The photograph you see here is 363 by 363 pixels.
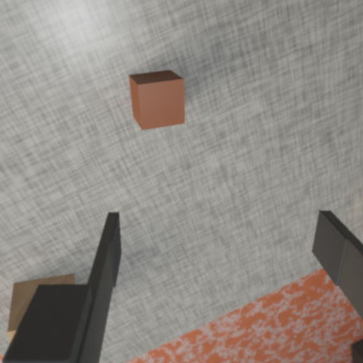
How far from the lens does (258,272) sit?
0.401m

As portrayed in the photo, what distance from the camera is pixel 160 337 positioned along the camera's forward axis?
15.88 inches

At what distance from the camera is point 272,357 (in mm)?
2005

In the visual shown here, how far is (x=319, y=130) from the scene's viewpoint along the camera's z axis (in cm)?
33.4

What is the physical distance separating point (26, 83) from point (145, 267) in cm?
20.2

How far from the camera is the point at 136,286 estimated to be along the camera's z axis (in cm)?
35.4

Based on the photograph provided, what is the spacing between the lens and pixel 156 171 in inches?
11.75

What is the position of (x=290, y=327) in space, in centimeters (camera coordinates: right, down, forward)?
(57.8, 77.7, 191.7)

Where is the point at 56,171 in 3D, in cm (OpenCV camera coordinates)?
(-9.8, -0.8, 26.9)

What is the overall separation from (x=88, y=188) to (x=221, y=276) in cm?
18.5

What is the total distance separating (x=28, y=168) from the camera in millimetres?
261

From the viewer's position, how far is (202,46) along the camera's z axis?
26.1 centimetres

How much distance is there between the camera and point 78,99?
0.819ft

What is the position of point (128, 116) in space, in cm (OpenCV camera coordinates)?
(-4.1, -5.0, 26.8)
